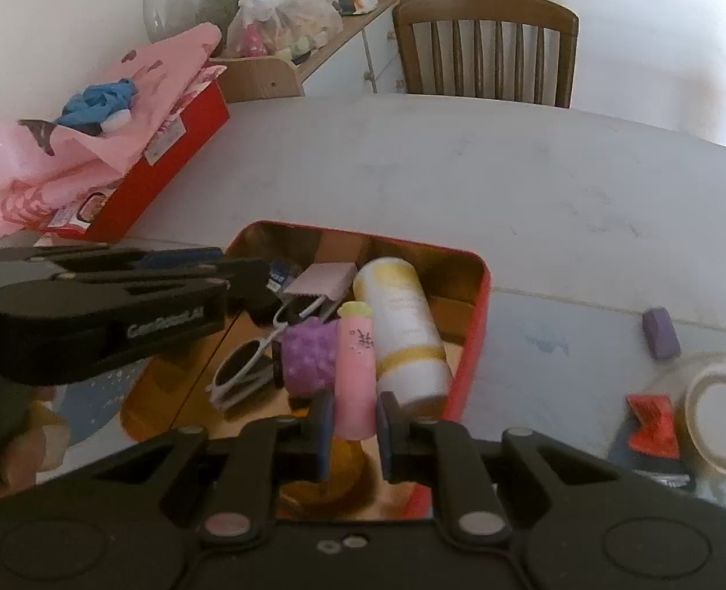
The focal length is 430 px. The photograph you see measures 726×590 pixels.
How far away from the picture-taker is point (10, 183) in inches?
13.93

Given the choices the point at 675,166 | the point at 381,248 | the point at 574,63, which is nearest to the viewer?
the point at 381,248

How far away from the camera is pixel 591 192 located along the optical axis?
0.362 m

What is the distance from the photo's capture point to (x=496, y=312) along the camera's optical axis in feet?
0.989

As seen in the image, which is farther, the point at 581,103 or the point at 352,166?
the point at 581,103

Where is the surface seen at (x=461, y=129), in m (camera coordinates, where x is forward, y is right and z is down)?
(0.459, 0.113, -0.190)

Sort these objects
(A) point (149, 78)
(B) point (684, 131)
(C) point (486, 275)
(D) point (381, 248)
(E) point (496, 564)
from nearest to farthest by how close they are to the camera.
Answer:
(E) point (496, 564) → (C) point (486, 275) → (D) point (381, 248) → (A) point (149, 78) → (B) point (684, 131)

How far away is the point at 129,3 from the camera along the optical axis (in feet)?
1.734

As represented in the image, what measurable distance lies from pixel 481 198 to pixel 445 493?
1.154 ft

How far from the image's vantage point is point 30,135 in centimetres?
31.3

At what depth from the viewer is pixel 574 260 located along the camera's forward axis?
317mm

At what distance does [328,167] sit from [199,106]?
9.31 inches

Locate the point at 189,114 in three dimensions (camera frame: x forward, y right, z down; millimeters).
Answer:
(514, -234, -245)

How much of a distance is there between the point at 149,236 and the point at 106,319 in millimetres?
387

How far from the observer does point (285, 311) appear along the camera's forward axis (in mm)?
299

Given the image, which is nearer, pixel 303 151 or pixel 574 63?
pixel 303 151

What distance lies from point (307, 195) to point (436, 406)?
0.281 m

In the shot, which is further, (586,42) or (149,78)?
(586,42)

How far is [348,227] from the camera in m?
0.387

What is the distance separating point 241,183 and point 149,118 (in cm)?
13.3

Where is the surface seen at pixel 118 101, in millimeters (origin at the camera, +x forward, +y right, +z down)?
(390, -272, -217)

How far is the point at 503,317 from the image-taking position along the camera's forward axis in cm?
29.8

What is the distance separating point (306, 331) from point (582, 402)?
0.596ft
